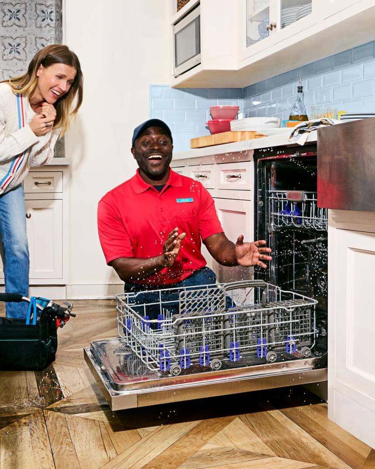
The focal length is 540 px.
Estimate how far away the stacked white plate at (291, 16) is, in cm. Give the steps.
Edges: (285, 8), (285, 27)
True size ≈ 9.2 cm
Size in the image = 27 - 8 = 19 px
Distance = focal length × true size / size in the image = 540 × 9.2 / 19 = 261.5 cm
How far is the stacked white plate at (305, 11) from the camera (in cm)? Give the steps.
Edges: (311, 2), (296, 21)
True size ≈ 10.8 cm
Size in the image = √((311 - 296)² + (21 - 2)²) = 24 px
Distance = focal length × true size / size in the image = 540 × 10.8 / 24 = 243.0 cm
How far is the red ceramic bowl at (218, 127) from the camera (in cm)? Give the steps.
Edges: (207, 126), (230, 126)
True size ≈ 14.7 cm
Size in the image = 230 - 207 = 23 px
Distance = focal length × true size / size in the image = 540 × 14.7 / 23 = 345.1 cm
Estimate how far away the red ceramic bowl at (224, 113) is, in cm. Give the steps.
Edges: (209, 112), (238, 112)
True size ≈ 18.7 cm
Size in the image = 238 - 209 = 29 px
Distance = focal length × true size / size in the image = 540 × 18.7 / 29 = 348.2 cm
